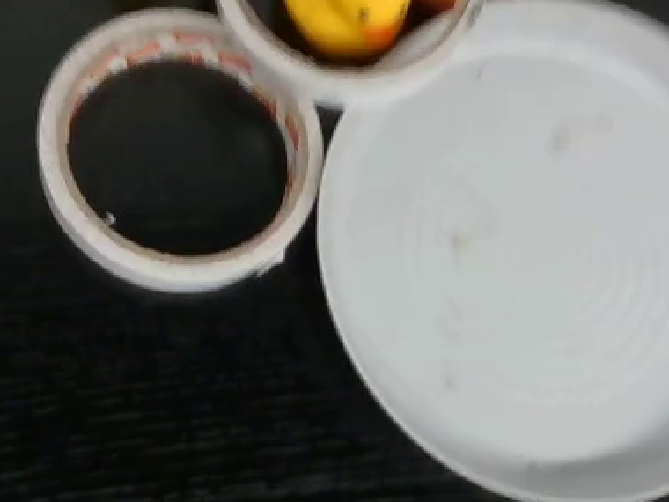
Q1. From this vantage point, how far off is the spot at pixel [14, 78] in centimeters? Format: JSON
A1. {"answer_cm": 36.9}

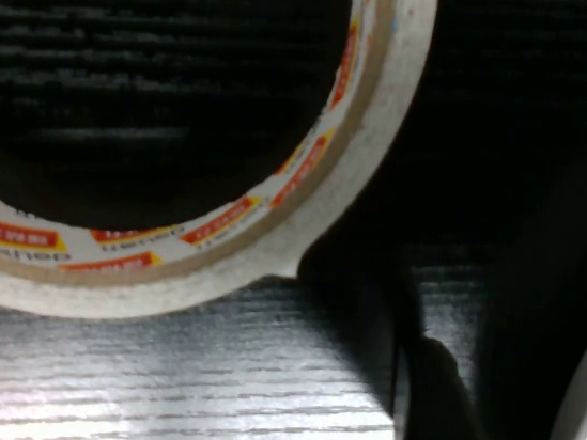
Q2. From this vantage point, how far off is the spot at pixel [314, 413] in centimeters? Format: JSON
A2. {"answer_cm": 12.6}

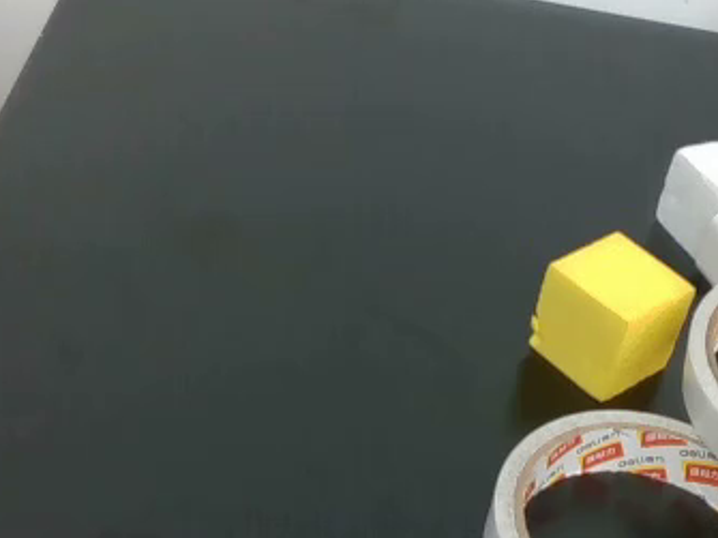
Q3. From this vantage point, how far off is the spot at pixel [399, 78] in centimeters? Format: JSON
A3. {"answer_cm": 57.4}

